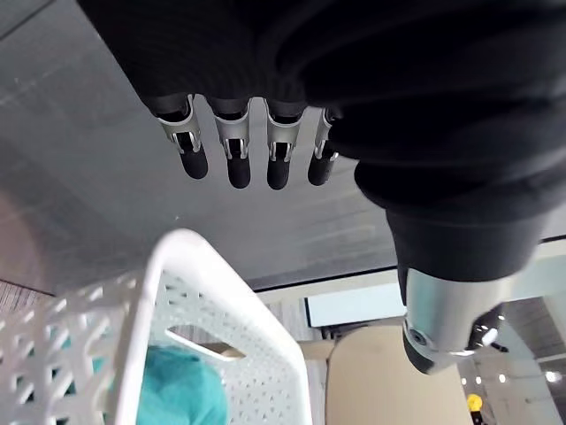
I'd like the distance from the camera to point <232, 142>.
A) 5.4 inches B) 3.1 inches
A
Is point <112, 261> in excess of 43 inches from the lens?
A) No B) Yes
A
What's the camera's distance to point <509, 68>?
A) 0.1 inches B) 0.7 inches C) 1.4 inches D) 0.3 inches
C
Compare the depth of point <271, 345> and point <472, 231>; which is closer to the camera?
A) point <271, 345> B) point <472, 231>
B
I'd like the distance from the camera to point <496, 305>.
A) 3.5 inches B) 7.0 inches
A
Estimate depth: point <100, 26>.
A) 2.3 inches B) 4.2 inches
A
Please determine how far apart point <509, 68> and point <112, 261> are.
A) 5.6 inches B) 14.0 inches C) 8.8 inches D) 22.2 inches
D
